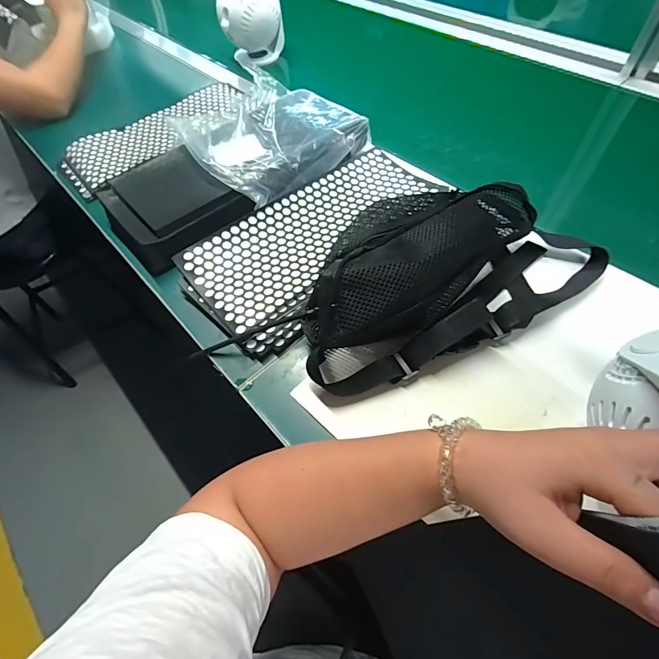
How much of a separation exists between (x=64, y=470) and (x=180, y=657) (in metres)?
1.24

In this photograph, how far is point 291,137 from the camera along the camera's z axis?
0.49 m

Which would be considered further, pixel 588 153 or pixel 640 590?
pixel 588 153

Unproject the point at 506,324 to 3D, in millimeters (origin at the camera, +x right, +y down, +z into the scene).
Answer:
(173, -4, 360)

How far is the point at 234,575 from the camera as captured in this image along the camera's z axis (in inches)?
8.77

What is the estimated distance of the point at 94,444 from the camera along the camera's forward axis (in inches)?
45.81

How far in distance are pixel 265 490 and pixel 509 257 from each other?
0.36 metres

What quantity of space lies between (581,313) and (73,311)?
145.7 centimetres

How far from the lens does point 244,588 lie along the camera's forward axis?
0.735 feet

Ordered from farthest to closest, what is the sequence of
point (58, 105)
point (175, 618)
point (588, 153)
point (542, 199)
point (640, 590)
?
point (542, 199) > point (588, 153) > point (58, 105) > point (175, 618) > point (640, 590)

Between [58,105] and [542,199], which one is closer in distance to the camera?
[58,105]

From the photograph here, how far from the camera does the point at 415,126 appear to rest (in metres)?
0.98

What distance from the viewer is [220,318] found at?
1.287 feet

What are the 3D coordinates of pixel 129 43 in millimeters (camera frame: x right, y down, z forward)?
(-639, -917, 1181)

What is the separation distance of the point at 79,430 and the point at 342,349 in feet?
3.88

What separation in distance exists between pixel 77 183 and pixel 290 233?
1.207 feet

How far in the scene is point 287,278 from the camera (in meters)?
0.42

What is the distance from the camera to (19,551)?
0.99 meters

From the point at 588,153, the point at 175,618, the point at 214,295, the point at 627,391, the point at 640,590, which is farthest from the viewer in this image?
the point at 588,153

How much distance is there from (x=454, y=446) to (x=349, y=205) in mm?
353

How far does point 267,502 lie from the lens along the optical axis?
10.00 inches

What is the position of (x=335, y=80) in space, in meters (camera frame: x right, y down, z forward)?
(0.017, -0.680, 1.007)
